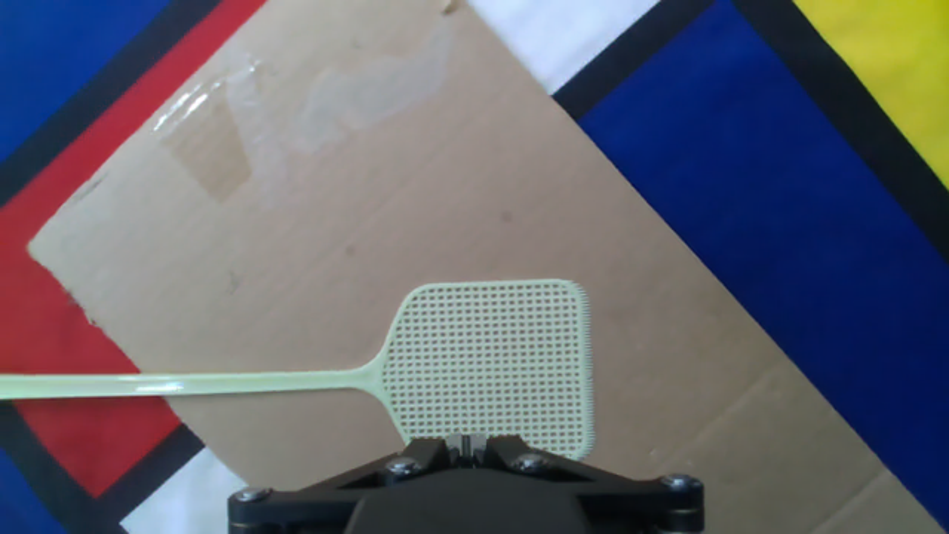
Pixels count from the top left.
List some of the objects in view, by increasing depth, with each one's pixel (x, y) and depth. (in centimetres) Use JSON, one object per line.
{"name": "brown cardboard sheet", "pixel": [334, 160], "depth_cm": 39.1}
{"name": "pale green fly swatter", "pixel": [488, 358], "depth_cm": 39.1}

